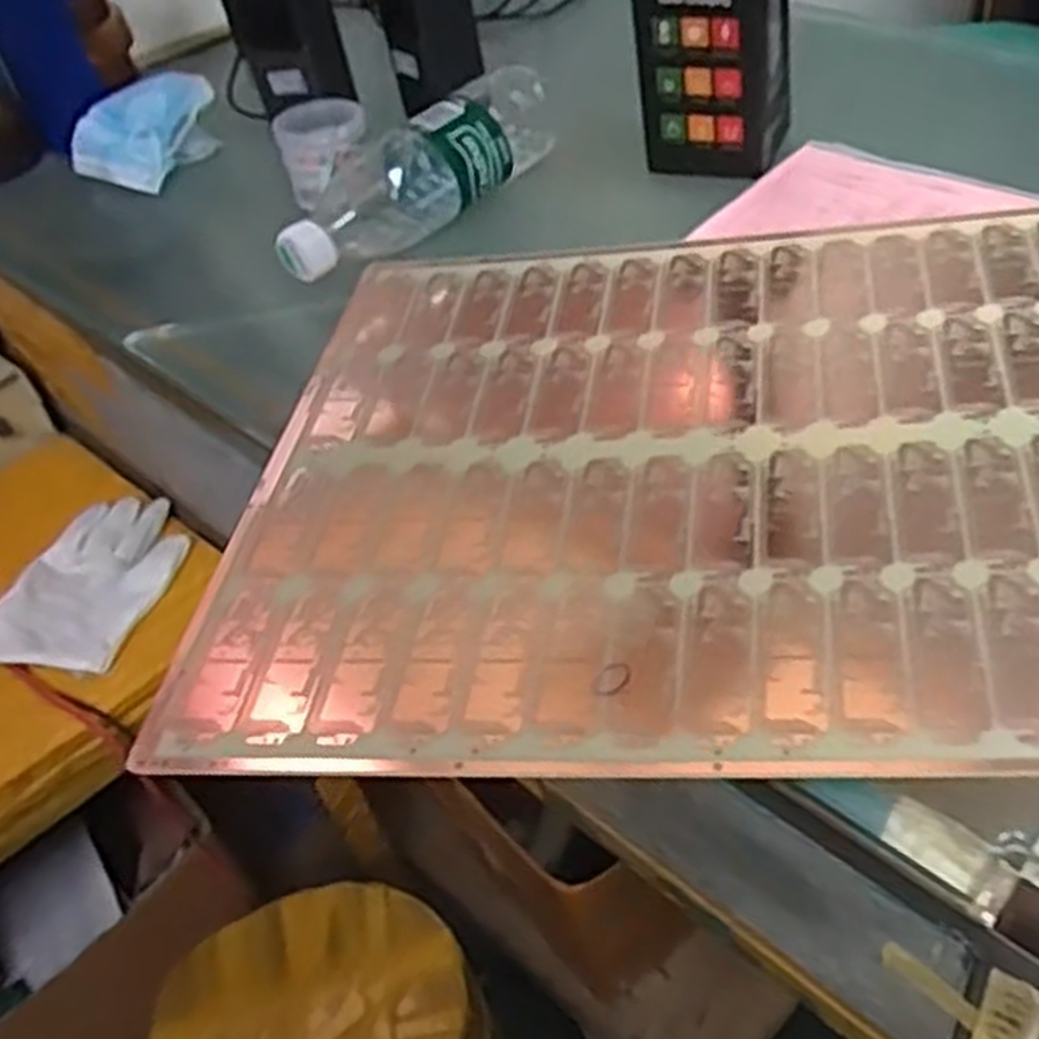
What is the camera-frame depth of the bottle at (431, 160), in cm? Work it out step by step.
Opposite edges: (275, 253), (545, 100)
True span across the line of sight ≈ 20.3 cm
Span in pixels = √((545 - 275)² + (253 - 100)²) = 310 px
Focal length ≈ 1070 px
Depth = focal length · true span / span in pixels = 1070 · 20.3 / 310 = 70.1 cm
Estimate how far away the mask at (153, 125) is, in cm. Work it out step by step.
Opposite edges: (70, 144), (220, 144)
True span across the line of sight ≈ 11.2 cm
Span in pixels = 220 - 70 = 150 px
Depth = focal length · true span / span in pixels = 1070 · 11.2 / 150 = 79.9 cm
